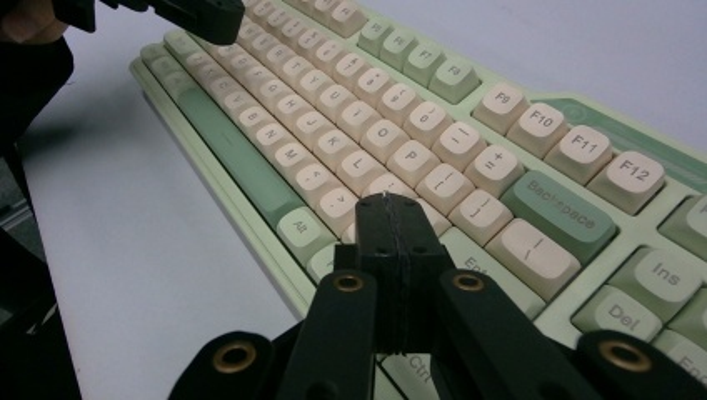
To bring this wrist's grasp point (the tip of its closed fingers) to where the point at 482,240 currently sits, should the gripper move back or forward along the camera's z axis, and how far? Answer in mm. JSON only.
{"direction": "forward", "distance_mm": 22}

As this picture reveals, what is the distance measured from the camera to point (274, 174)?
17.2 cm

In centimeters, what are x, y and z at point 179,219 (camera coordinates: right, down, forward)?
(-9.6, 1.0, 20.0)

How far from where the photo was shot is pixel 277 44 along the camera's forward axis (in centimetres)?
22.1

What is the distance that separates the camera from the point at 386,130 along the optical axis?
16.7 cm

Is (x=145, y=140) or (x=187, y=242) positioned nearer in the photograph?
(x=187, y=242)

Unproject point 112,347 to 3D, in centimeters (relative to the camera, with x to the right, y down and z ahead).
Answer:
(-11.1, 6.8, 16.6)

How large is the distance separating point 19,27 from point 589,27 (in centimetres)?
32.4

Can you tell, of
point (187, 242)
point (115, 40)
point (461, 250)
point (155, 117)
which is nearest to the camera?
point (461, 250)

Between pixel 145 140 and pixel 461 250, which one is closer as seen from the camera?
pixel 461 250

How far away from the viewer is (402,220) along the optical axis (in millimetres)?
83

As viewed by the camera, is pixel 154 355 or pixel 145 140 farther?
pixel 145 140

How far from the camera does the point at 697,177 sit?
132mm

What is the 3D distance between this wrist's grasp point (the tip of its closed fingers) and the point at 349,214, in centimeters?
3.8

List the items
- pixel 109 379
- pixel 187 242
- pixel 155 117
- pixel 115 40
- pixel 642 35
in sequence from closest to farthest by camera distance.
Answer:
pixel 109 379 → pixel 187 242 → pixel 642 35 → pixel 155 117 → pixel 115 40

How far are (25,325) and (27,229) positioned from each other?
899 mm

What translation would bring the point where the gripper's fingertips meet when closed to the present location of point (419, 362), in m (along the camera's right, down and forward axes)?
(0.012, 0.043, 0.002)

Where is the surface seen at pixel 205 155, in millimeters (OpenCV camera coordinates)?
(-78, -24, 192)

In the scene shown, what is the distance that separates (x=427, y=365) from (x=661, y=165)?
0.350 ft

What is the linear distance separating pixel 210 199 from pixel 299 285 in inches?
3.62

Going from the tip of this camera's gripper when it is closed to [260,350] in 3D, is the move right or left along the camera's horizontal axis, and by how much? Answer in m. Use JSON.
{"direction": "left", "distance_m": 0.023}

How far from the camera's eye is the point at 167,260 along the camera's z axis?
0.186 metres

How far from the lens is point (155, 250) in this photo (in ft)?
0.627

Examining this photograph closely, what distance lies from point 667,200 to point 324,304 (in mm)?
138

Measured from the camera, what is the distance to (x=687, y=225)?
0.385ft

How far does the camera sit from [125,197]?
0.709 feet

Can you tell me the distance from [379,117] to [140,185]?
15.2cm
